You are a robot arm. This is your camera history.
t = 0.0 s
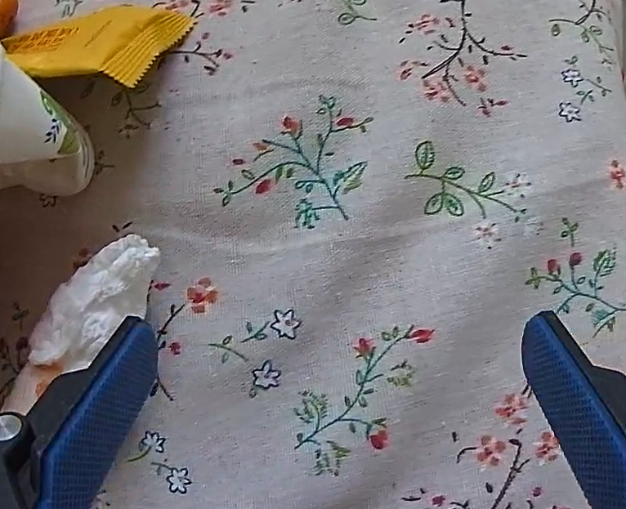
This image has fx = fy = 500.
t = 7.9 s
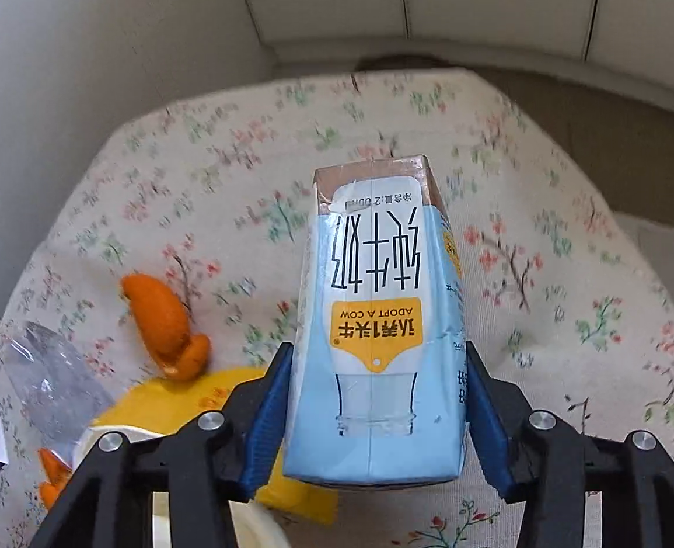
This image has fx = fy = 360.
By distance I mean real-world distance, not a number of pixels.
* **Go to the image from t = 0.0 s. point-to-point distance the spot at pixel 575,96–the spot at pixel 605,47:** 4 centimeters.
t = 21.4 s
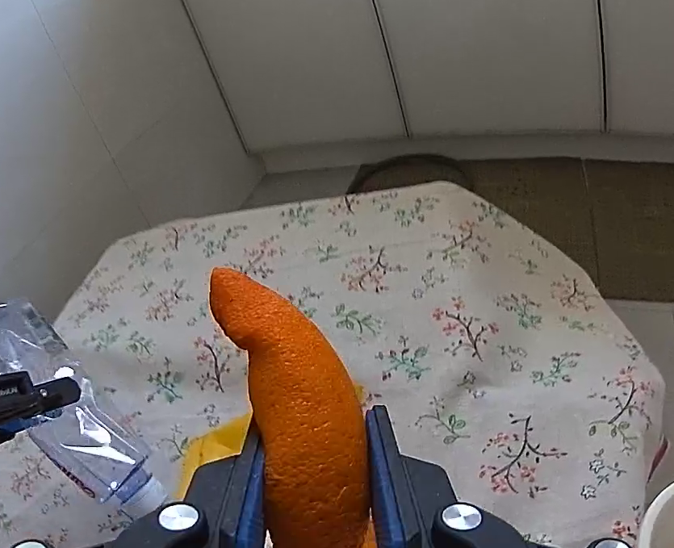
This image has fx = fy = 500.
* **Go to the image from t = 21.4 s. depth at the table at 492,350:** 34 centimeters.
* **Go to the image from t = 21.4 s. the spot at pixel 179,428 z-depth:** 36 centimeters.
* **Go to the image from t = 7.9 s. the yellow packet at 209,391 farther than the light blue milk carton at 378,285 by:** 7 centimeters.
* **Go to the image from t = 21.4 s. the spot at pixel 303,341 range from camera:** 11 centimeters.
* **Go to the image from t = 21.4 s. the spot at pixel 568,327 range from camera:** 38 centimeters.
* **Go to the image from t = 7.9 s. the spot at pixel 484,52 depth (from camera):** 65 centimeters.
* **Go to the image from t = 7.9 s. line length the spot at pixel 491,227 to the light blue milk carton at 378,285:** 12 centimeters.
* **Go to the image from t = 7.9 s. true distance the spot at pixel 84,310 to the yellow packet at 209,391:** 16 centimeters.
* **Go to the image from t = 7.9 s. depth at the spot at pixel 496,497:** 13 centimeters.
